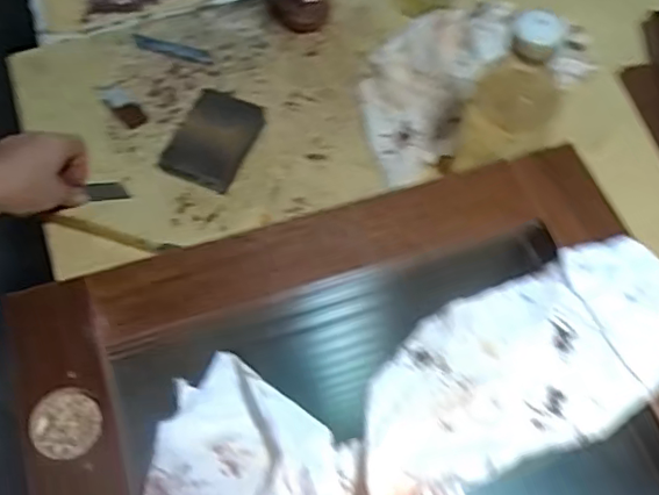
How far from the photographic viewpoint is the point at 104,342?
0.358 meters

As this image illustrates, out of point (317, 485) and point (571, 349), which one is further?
point (571, 349)

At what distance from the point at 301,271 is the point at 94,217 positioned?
347 millimetres

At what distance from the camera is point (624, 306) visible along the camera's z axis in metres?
0.364

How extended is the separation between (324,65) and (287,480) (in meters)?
0.551

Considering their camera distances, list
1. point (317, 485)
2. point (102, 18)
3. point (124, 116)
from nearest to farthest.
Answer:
point (317, 485) < point (124, 116) < point (102, 18)

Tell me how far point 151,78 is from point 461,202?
46.0cm

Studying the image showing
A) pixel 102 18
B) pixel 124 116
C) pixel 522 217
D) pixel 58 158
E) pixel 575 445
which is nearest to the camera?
pixel 575 445

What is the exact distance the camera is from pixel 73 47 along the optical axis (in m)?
0.773

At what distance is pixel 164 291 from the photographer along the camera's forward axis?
373 mm

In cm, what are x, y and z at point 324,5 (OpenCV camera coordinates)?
(-0.5, -26.4, 74.6)

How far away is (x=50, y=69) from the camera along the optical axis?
78.8cm

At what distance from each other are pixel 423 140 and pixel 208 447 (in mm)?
474

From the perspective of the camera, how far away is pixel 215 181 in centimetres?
66.9

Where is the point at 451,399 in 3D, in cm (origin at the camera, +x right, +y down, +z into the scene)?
(6.1, 7.6, 34.5)

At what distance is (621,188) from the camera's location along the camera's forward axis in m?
0.697

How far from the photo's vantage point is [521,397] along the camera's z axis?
35.2 centimetres

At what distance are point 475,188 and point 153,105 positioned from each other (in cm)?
43.7

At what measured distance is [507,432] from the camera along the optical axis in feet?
1.093

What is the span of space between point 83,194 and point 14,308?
12.49 inches

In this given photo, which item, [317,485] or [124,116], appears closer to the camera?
[317,485]

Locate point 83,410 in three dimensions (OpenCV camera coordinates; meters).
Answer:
(-0.126, 0.084, 0.352)
